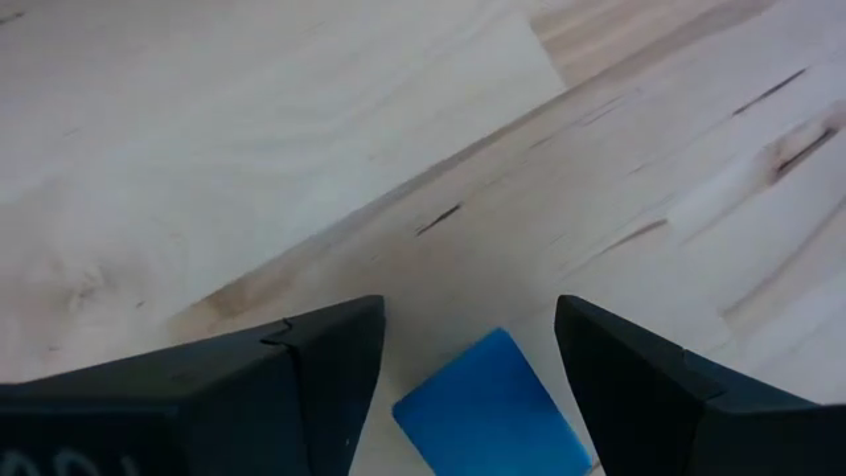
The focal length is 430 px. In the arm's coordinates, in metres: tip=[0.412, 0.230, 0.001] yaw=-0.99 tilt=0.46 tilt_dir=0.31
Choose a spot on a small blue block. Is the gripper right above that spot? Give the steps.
Small blue block: pixel (492, 405)
Spot straight below the gripper: (464, 316)
Gap right in the picture ≈ 0.004 m
Gap up in the picture ≈ -0.019 m
Picture right, in the arm's axes = (cos(yaw), sin(yaw)) = (cos(-0.99), sin(-0.99)) = (0.549, -0.836)
Picture up, in the arm's axes = (-sin(yaw), cos(yaw)) = (0.836, 0.549)
Move = gap right · picture right + gap up · picture up = 0.004 · (0.549, -0.836) + (-0.019) · (0.836, 0.549) = (-0.014, -0.014) m
Goal = tip + move = (0.412, 0.230) + (-0.014, -0.014) = (0.398, 0.216) m
Distance to move = √((-0.014)² + (-0.014)²) = 0.01980 m
Lined up (within 0.02 m)? 0.01980 < 0.02, so yes
